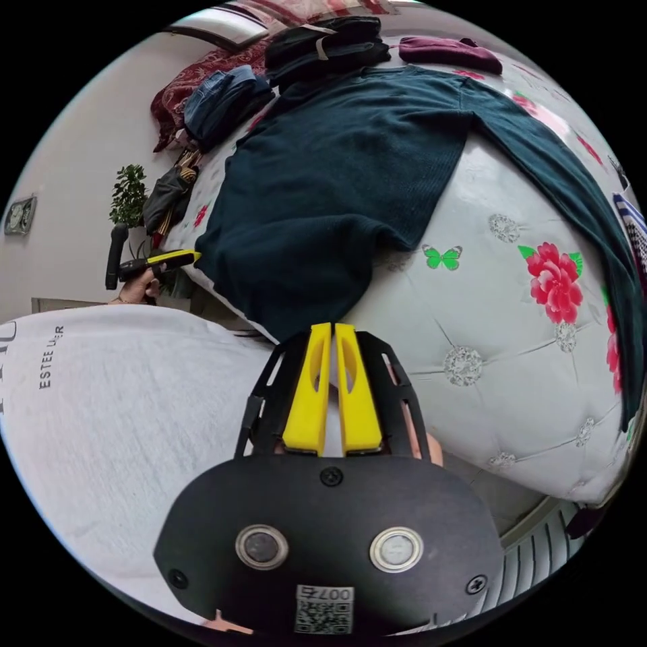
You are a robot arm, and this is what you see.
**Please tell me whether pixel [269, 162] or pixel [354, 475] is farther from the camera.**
Looks like pixel [269, 162].

